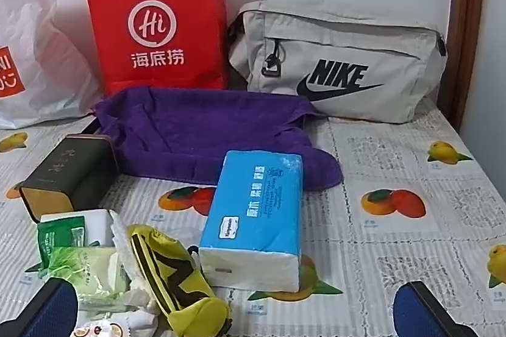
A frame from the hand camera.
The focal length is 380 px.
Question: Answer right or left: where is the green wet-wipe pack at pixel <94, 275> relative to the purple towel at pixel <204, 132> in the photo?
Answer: Left.

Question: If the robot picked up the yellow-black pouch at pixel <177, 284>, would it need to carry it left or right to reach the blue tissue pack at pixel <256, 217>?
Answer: Right.

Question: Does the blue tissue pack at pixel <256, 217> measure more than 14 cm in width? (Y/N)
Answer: N.

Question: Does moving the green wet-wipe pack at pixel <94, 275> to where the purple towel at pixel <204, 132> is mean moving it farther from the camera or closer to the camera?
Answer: Farther.

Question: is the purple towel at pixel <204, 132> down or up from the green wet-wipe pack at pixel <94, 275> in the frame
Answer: Up.

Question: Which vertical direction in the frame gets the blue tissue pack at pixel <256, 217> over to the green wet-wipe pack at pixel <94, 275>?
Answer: Down.

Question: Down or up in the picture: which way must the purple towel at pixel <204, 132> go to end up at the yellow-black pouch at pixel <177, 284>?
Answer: Down.

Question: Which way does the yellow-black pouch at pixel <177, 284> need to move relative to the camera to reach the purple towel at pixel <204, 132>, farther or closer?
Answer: Farther.

